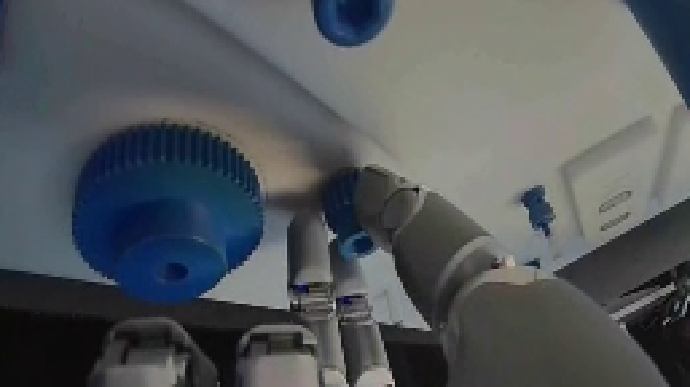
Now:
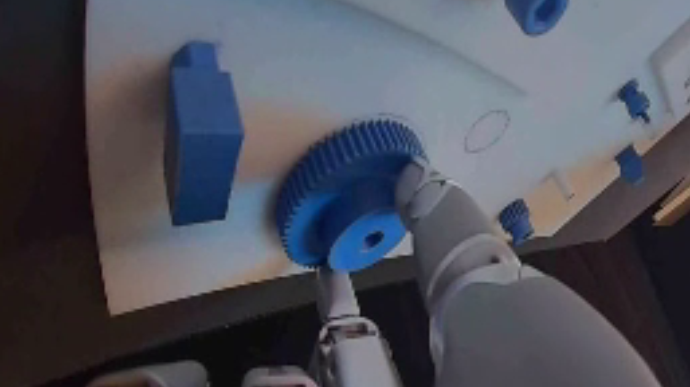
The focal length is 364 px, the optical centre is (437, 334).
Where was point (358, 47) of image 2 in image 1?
[160, 27]
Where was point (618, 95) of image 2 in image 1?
[522, 199]
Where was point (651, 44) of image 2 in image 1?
[563, 151]
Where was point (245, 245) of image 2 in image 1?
[51, 232]
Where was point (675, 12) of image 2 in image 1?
[595, 119]
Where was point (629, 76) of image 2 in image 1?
[536, 181]
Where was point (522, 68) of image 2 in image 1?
[384, 121]
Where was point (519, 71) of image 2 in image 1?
[381, 123]
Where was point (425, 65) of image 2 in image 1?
[251, 78]
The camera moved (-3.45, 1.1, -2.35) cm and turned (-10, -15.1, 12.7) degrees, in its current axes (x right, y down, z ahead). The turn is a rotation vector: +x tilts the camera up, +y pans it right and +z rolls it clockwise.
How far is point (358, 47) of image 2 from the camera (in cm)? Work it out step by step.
In image 1: (160, 27)
Lens distortion: too large to triangulate
Depth by eye: about 8.3 cm
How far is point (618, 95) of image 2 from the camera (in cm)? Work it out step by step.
In image 1: (522, 199)
Lens distortion: too large to triangulate
Depth by eye: about 18.1 cm
